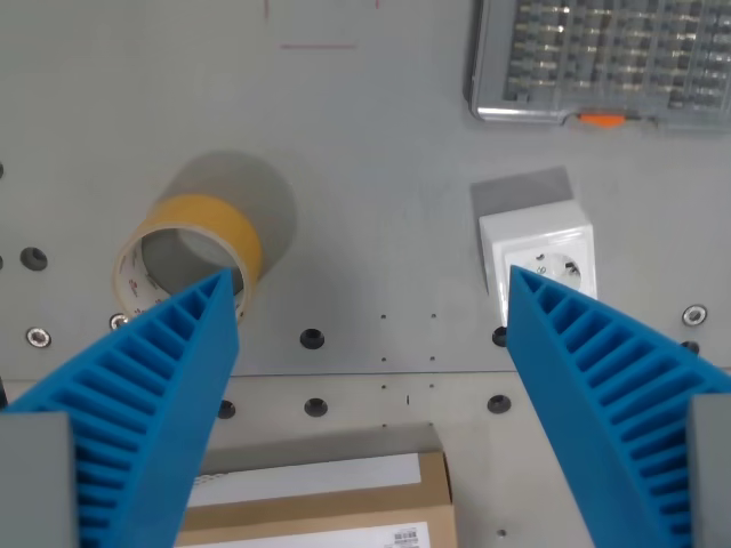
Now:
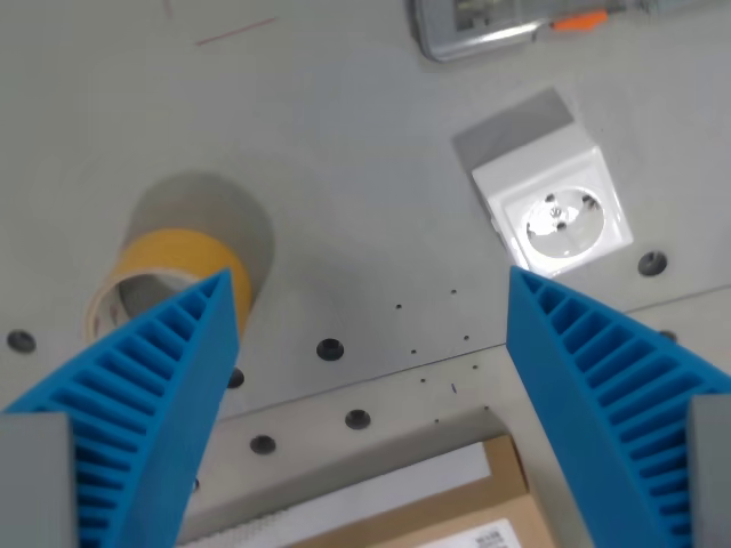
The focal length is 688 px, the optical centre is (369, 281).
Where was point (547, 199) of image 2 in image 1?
[538, 257]
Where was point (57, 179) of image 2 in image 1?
[120, 125]
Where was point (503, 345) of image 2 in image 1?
[460, 372]
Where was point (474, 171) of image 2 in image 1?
[482, 218]
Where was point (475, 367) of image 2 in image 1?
[432, 386]
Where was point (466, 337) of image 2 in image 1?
[432, 358]
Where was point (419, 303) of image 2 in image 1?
[401, 317]
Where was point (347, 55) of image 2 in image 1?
[406, 92]
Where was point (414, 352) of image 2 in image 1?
[384, 359]
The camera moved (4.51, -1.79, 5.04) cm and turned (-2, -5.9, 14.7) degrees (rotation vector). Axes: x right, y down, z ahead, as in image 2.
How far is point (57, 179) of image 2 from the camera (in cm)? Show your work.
Same point in image 1: (120, 125)
Lens distortion: small
With the camera's turn undone = (120, 125) rotated by (2, 5.9, -14.7) degrees = (162, 163)
Shift in x = 162 - 57 = 105 px
Pixels from centre = 162 - 369 = -207 px
Depth = (focal length × move right - pixels from centre × move ahead) / shift = (688 × 4.51 - (-207) × 5.04) / 105 = (3102.88 - (-1043.28)) / 105 = 4146.16 / 105 = 39.5 cm
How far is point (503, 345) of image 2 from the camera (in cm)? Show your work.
Same point in image 1: (460, 372)
Lens distortion: small
With the camera's turn undone = (460, 372) rotated by (2, 5.9, -14.7) degrees = (550, 314)
Shift in x = 550 - 503 = 47 px
Pixels from centre = 550 - 369 = 181 px
Depth = (focal length × move right - pixels from centre × move ahead) / shift = (688 × 4.51 - 181 × 5.04) / 47 = (3102.88 - 912.24) / 47 = 2190.64 / 47 = 46.6 cm
